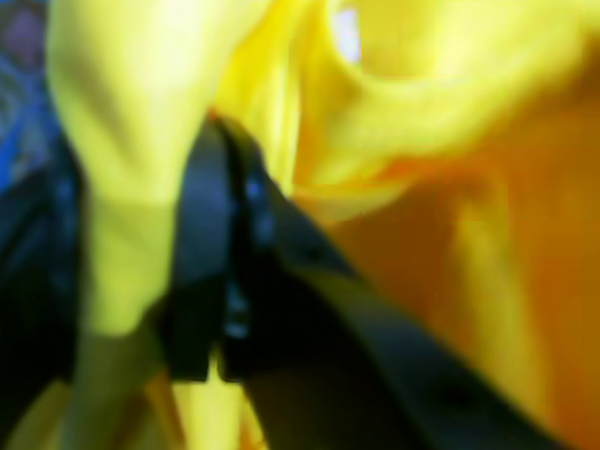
How far back from the lens is the spot at pixel <220, 205>?
Relative to the camera, the spot at pixel <220, 205> sits at a depth of 9.5 cm.

The spot at pixel <273, 243> is less than 5 cm from camera, true? Reply YES or NO.
NO

how far away is the spot at pixel <239, 241> from the spot at pixel <383, 393>
As the crow flies, the spot at pixel <383, 393> to the spot at pixel <239, 241> is 3.6 cm.

ok so the spot at pixel <383, 393> and the spot at pixel <239, 241>, which one is further away from the camera in this shot
Out of the spot at pixel <383, 393> and the spot at pixel <239, 241>, the one further from the camera is the spot at pixel <239, 241>.

